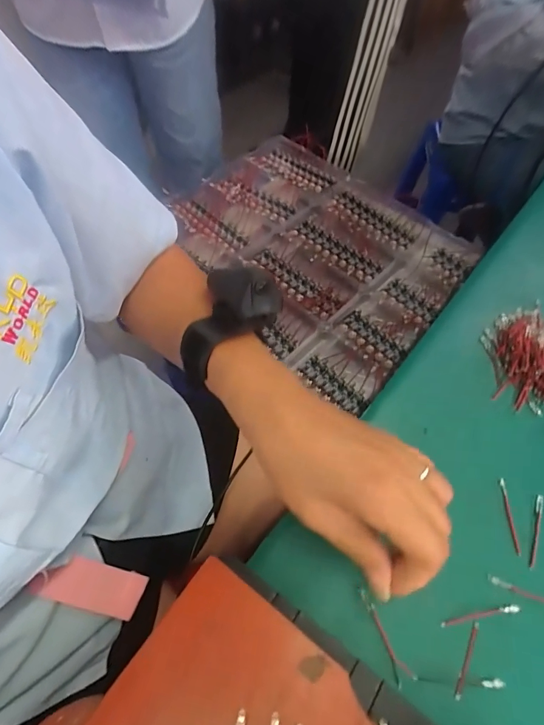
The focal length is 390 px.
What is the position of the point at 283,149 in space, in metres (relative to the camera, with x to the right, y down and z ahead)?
(0.021, -0.406, 0.748)

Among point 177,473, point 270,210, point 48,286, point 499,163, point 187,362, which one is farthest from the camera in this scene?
point 499,163

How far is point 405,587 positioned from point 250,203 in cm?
62.5

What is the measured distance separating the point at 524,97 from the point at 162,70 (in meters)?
0.680

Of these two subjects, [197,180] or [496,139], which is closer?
[496,139]

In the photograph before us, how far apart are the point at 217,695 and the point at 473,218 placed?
136.4 cm

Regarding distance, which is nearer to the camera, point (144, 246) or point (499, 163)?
point (144, 246)

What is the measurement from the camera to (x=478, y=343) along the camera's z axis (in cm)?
34.2

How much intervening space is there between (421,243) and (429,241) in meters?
0.013

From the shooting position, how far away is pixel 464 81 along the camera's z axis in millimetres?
762

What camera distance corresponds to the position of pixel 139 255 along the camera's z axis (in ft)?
0.969

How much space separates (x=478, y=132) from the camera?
0.780 meters

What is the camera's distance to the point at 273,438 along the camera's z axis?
0.224m

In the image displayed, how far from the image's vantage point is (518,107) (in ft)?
2.402

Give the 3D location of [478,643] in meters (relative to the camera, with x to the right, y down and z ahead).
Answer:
(0.121, 0.164, 0.229)

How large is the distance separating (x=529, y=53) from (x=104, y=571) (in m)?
0.896

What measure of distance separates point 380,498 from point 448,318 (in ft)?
0.706

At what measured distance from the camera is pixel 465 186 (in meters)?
1.045

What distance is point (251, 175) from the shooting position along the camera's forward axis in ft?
2.360

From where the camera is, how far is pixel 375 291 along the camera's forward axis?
22.42 inches

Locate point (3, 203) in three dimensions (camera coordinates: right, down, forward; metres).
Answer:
(-0.122, -0.072, 0.178)

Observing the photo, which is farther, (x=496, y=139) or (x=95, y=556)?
(x=496, y=139)

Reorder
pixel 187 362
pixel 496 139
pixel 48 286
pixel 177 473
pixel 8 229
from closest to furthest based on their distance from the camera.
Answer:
pixel 8 229, pixel 48 286, pixel 187 362, pixel 177 473, pixel 496 139
